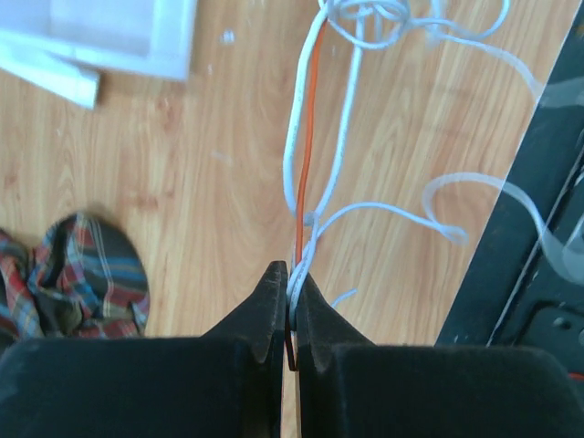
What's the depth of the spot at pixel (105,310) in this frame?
It's roughly 389 mm from the lens.
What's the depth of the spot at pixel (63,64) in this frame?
It's roughly 340 mm from the lens.
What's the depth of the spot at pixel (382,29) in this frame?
It's roughly 269 mm from the lens.
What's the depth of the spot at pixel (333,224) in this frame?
It's roughly 313 mm from the lens.
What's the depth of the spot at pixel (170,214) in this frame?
It's roughly 366 mm from the lens.
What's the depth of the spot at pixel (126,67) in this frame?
It's roughly 274 mm from the lens.
